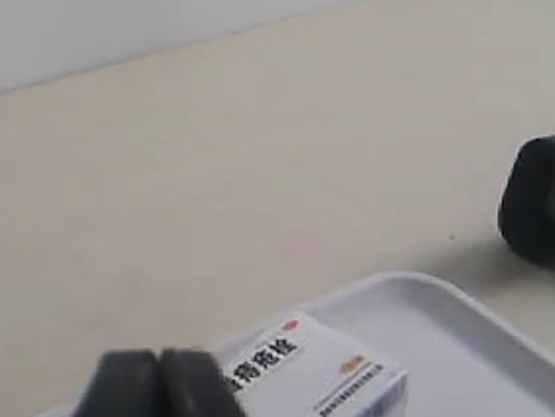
the spot at pixel (338, 398) observed depth (cm)	37
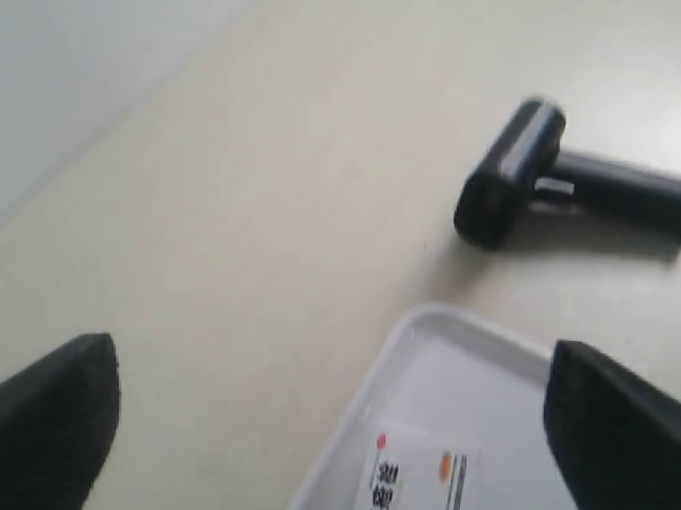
the spot at pixel (116, 4) observed depth (cm)	49
